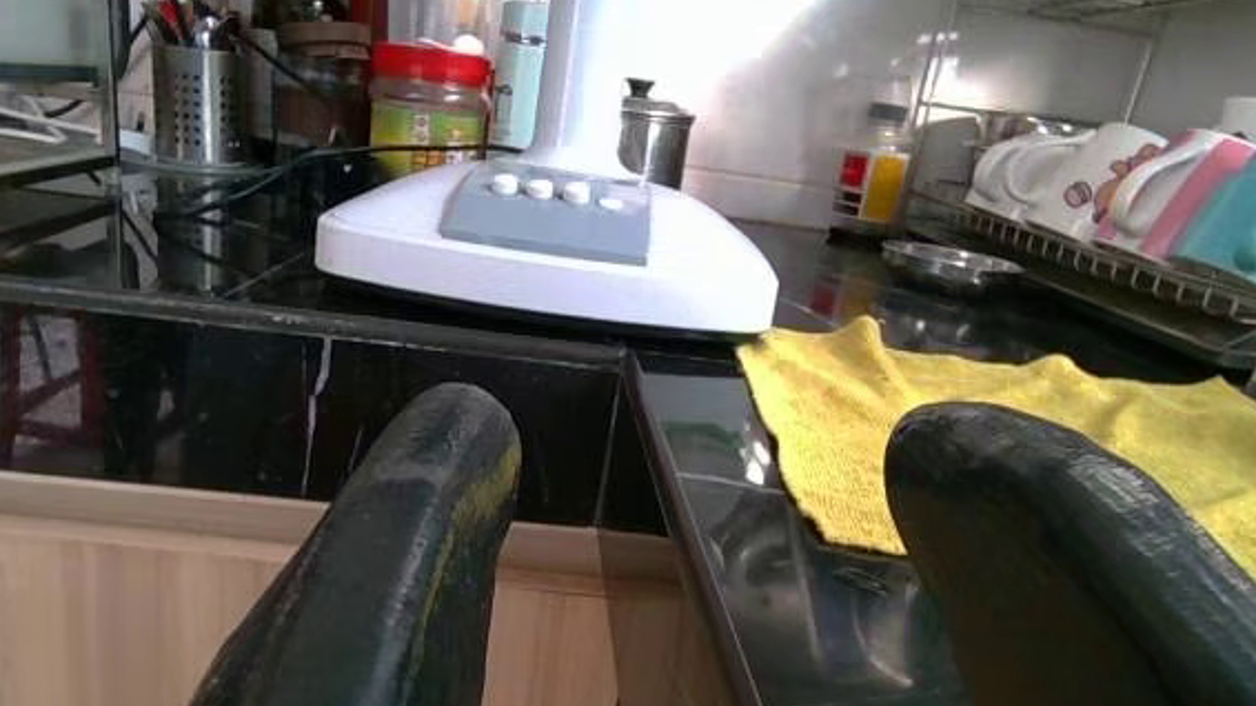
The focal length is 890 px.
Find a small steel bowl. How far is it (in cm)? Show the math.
Pixel: (950, 269)
Edge pixels: (884, 257), (1010, 282)
Apparent size = sqrt((1010 - 884)^2 + (282 - 257)^2) = 128 px
Real size ≈ 10.1 cm
Depth = focal length * real size / apparent size = 890 * 10.1 / 128 = 70.2 cm
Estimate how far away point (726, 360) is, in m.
0.456
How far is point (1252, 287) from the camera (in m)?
0.494
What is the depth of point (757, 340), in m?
0.484
